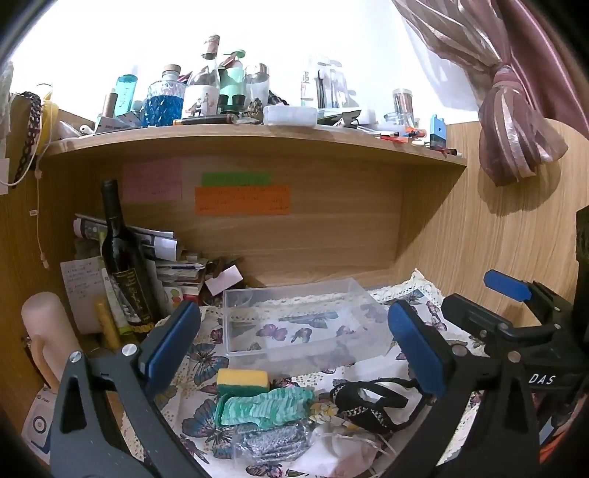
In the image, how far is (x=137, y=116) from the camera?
0.762 ft

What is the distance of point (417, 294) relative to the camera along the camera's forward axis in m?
0.49

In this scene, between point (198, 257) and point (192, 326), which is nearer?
point (192, 326)

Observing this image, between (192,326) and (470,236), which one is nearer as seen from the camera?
(192,326)

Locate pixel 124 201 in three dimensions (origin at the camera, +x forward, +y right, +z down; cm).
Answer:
(39.4, -37.5, -8.1)

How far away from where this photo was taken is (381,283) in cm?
62.8

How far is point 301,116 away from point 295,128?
0.071 ft

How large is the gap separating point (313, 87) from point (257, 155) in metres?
0.20

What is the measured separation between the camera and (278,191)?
488 millimetres

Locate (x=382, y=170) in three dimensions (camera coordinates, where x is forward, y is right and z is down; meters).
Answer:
(0.540, 0.230, -0.177)

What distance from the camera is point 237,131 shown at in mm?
237

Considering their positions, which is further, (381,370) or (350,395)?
(381,370)

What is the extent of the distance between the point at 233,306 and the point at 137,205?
30.4 centimetres

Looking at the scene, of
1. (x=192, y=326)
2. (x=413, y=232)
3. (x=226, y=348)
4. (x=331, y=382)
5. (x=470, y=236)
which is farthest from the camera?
(x=413, y=232)

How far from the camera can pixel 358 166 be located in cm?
52.1

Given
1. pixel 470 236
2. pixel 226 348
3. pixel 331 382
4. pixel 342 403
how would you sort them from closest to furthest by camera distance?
pixel 342 403 → pixel 226 348 → pixel 331 382 → pixel 470 236

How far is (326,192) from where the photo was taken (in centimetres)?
51.7

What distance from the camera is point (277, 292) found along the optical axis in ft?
1.35

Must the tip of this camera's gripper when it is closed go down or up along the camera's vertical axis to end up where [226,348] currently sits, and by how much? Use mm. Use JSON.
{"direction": "down", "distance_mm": 105}

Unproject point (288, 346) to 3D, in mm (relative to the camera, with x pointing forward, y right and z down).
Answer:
(265, -8, 139)

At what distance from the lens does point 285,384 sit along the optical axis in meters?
0.27

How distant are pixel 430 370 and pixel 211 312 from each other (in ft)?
1.27

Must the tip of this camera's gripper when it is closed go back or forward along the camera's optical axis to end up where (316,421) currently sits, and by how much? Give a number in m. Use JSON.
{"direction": "forward", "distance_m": 0.048}

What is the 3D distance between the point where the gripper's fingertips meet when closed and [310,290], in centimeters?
30.9

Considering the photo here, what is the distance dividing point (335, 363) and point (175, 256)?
0.31m

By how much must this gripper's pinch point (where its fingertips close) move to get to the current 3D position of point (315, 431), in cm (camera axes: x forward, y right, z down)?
(4.1, 2.2, 16.8)

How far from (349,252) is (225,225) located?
0.32m
